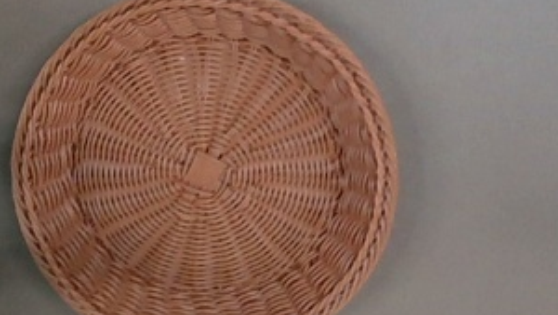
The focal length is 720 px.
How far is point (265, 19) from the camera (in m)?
0.52
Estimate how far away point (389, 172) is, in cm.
53.5
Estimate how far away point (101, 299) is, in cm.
58.8
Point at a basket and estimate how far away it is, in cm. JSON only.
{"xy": [205, 151], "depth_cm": 58.3}
